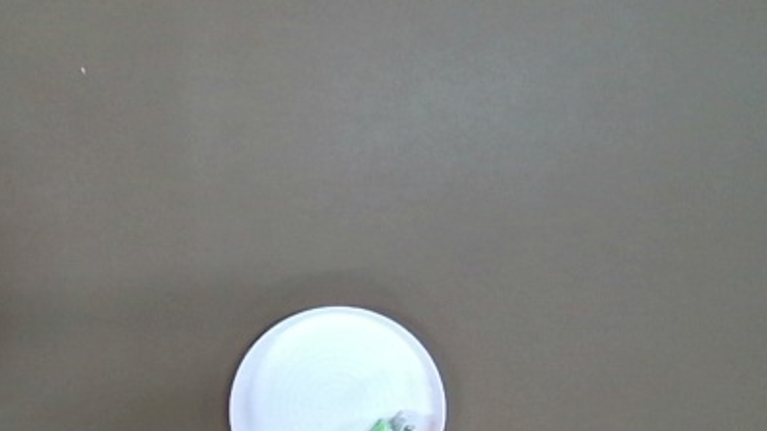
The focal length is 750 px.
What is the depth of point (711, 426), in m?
0.65
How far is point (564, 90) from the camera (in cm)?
61.2
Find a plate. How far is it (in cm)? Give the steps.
Position in the image: (333, 369)
Opposite edges: (230, 410), (445, 410)
Span in the image = 445 − 230 = 215 px
True span ≈ 18.5 cm
Depth = focal length × true span ÷ span in the image = 750 × 18.5 ÷ 215 = 64.5 cm
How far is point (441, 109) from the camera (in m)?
0.62
